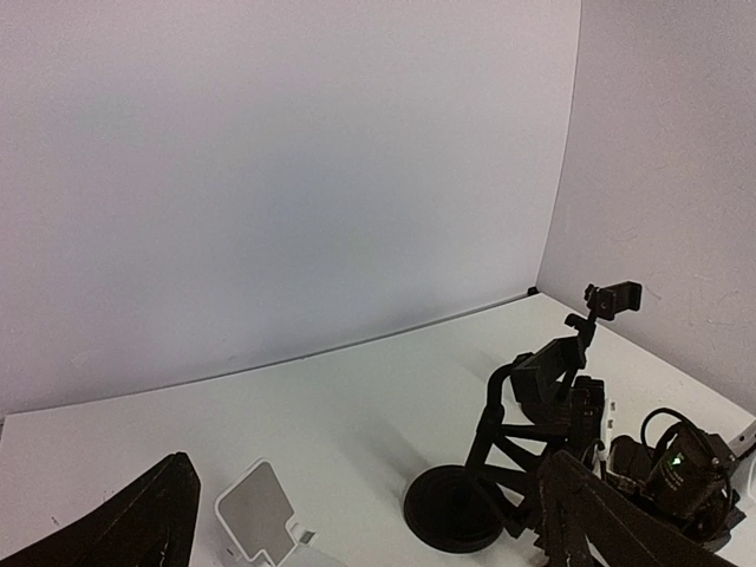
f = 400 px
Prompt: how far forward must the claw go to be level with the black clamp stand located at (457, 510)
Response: 16.5 cm

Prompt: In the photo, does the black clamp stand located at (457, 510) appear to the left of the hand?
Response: no

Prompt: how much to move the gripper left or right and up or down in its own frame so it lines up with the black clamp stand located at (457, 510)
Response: 9.4 cm to the right, then 28.8 cm down

